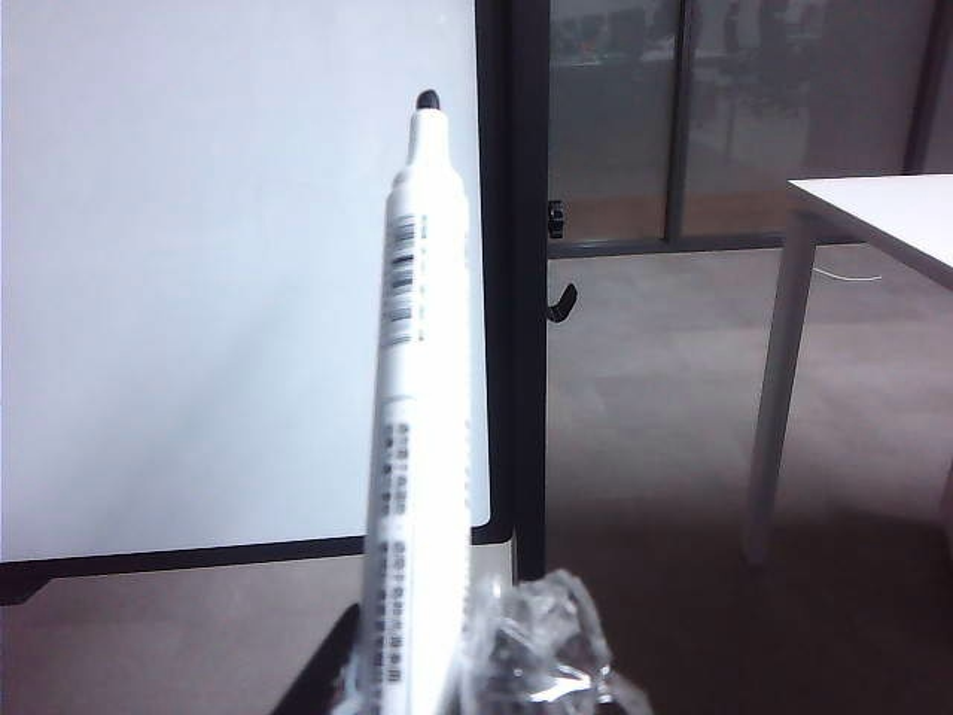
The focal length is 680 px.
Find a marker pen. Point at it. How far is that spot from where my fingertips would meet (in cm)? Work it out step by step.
Where the fingertips would meet: at (421, 619), depth ≈ 9.6 cm
Marker pen: at (410, 432), depth ≈ 9.8 cm
Ahead = object depth − fingertip depth = 9.8 − 9.6 = 0.2 cm
Right of the fingertips ≈ -0.2 cm
Down from the fingertips ≈ -2.6 cm
Straight-line distance = √(ahead² + right² + down²) = √(0.2² + (-0.2)² + (-2.6)²) = 2.6 cm
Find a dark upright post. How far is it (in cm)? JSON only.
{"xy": [514, 282], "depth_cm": 39.8}
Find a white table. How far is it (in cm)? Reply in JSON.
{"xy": [879, 210], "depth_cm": 92.1}
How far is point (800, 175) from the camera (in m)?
3.057
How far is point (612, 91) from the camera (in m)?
2.900
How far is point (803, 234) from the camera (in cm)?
108.5
